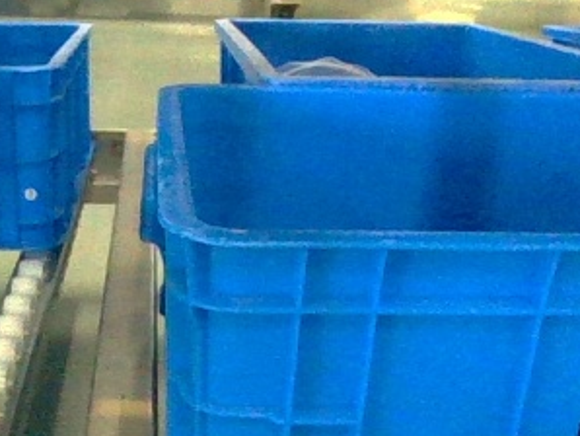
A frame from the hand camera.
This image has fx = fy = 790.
range to the box located at (x=452, y=351) (meters) = 0.29
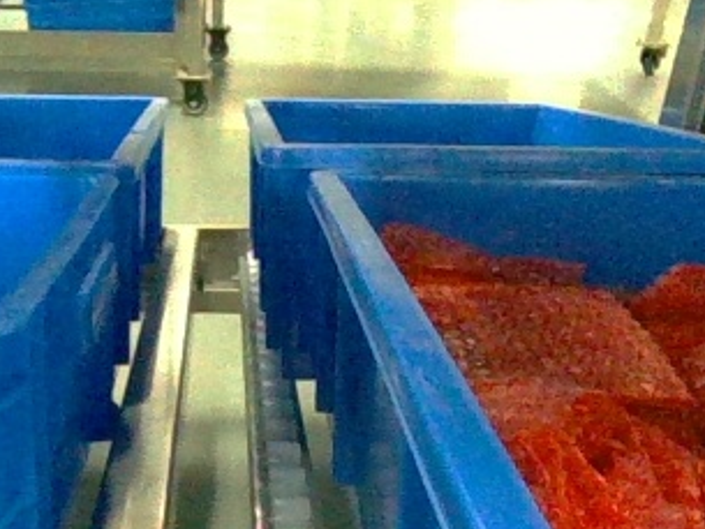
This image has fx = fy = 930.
range to point (x=537, y=347) (meters) = 0.52
